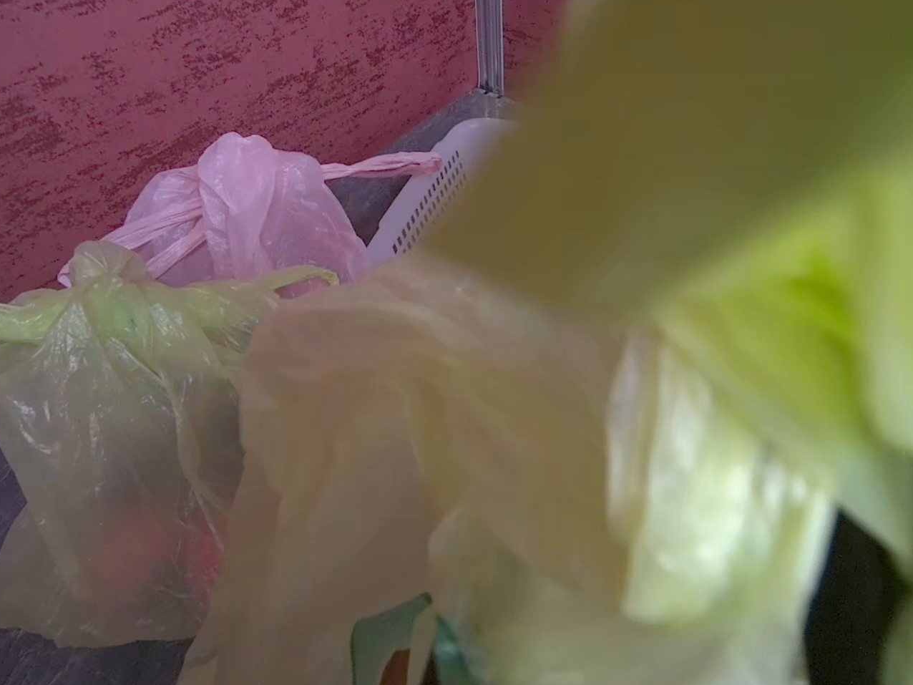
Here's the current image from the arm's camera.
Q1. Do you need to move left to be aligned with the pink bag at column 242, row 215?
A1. Yes.

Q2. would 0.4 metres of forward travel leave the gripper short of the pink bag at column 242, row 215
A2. No.

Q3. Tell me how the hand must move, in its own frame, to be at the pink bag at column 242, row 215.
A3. Left: 0.186 metres / down: 0.028 metres / forward: 0.292 metres.

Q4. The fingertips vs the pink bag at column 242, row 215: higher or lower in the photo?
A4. Lower.

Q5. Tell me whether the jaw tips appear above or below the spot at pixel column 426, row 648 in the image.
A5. Above.

